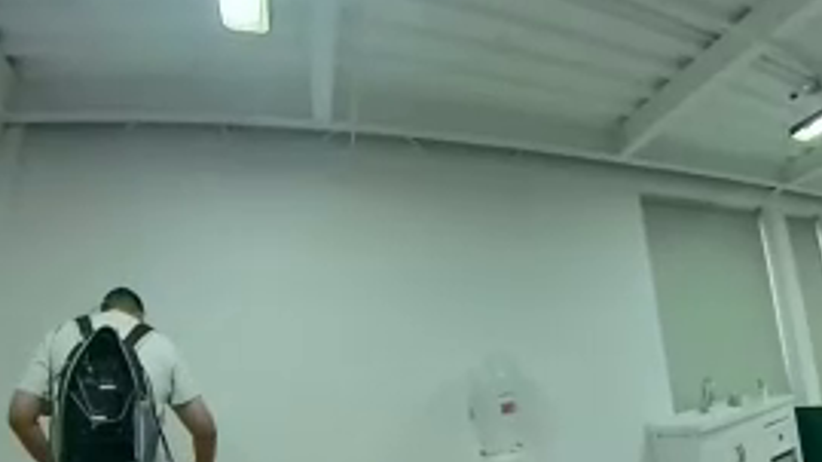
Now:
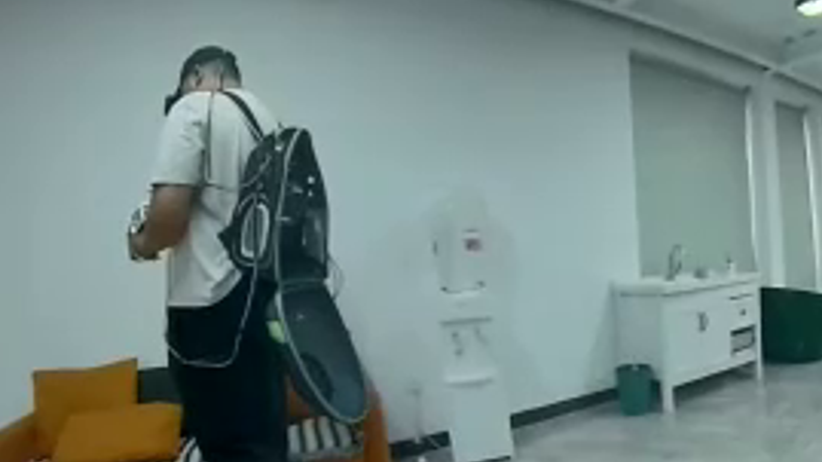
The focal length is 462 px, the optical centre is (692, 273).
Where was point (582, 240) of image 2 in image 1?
[613, 386]
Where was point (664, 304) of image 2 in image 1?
[700, 443]
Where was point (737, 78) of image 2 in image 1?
[747, 201]
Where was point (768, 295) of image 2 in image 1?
[804, 414]
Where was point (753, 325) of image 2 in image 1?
[792, 448]
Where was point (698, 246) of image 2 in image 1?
[728, 374]
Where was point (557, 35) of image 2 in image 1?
[570, 191]
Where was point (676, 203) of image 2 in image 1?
[702, 335]
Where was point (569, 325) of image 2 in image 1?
out of view
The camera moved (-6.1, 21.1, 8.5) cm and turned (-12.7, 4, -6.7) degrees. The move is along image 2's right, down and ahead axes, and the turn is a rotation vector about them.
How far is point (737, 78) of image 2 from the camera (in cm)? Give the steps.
Match in image 1: (747, 201)
Lens distortion: too large to triangulate
Depth ≈ 400.3 cm
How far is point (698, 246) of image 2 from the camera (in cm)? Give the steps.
Match in image 1: (728, 374)
Lens distortion: small
Corrected for the turn = (728, 374) rotated by (12.7, -4, 6.7) degrees = (689, 272)
Parallax in y = 272 - 246 = 26 px
Pixels from centre = 272 - 273 = -1 px
Depth = (focal length × move down - pixels from centre × move ahead) / parallax = (462 × 21.1 - (-1) × 8.5) / 26 = (9748.2 - (-8.5)) / 26 = 9756.7 / 26 = 375.3 cm
